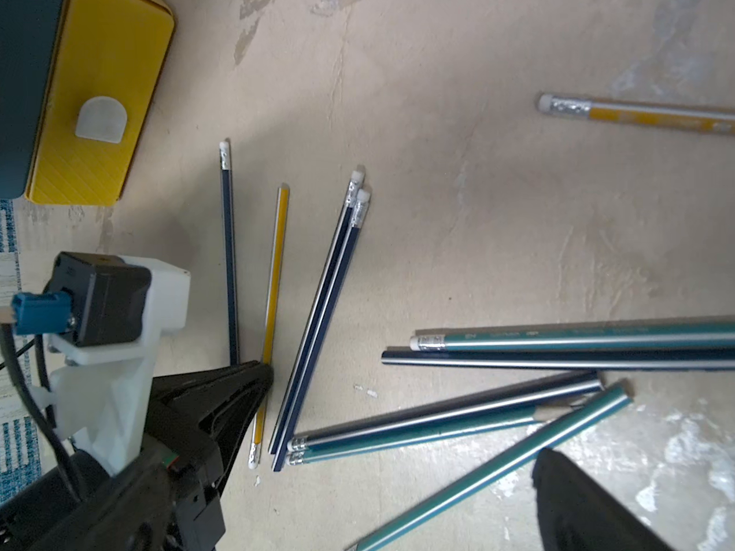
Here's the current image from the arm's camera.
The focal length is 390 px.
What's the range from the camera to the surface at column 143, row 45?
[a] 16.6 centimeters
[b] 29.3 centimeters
b
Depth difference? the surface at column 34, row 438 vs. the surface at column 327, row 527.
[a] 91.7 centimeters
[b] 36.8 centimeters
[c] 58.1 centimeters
b
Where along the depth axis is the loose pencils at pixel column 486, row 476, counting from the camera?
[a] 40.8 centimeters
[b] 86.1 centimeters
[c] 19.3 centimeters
c
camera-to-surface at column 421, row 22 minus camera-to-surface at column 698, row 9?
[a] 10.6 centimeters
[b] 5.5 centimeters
b
